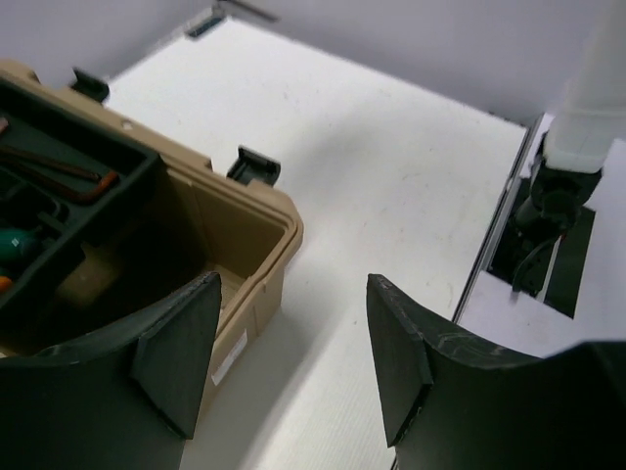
The left/right gap between the gripper fingers and the tan plastic case @ column 205, row 220 measures 10.4 cm left.
In the gripper's forward direction, the gap from the tips to the tan plastic case @ column 205, row 220 measures 19.5 cm.
